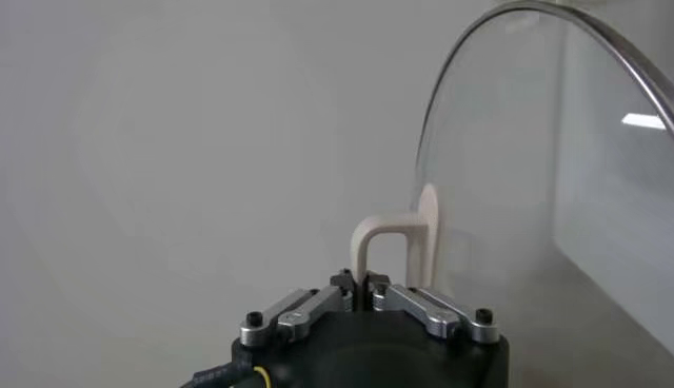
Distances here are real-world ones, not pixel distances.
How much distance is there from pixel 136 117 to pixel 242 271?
378 millimetres

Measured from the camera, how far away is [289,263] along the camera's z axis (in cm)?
75.6

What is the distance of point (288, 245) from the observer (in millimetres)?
740

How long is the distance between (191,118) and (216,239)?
0.842 feet

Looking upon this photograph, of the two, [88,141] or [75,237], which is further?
[75,237]

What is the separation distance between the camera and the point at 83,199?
0.74 meters

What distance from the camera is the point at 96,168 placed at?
2.330 ft

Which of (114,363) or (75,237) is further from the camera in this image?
(114,363)

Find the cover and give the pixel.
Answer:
[548, 179]

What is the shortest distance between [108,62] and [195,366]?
0.71m

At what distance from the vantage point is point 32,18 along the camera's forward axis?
61.9cm

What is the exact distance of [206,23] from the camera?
1.953ft

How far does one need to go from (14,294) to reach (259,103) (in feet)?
2.54

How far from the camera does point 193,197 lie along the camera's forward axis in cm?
71.7

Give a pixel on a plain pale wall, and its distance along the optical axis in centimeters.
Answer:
(180, 149), 68.2 centimeters

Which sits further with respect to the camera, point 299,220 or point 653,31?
point 299,220

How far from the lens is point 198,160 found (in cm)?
68.6

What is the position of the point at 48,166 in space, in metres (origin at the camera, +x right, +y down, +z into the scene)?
(-0.600, -0.070, 0.717)

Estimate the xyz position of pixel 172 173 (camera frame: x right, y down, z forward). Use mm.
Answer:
(-333, -53, 700)
